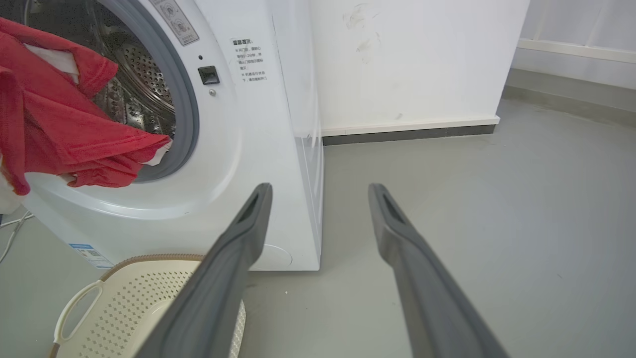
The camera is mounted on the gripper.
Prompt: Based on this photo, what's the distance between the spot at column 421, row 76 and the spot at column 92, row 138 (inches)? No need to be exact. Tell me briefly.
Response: About 36 inches apart.

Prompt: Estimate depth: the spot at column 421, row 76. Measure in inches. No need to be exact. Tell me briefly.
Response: It's roughly 34 inches from the lens.

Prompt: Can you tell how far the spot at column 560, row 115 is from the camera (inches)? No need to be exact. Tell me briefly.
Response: Depth: 41 inches.

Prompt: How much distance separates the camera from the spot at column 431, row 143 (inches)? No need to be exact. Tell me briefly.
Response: Looks like 39 inches.

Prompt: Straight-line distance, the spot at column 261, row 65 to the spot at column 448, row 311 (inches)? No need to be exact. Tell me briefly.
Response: Around 12 inches, point to point.

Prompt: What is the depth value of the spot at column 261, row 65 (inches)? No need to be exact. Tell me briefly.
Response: It's roughly 11 inches from the lens.

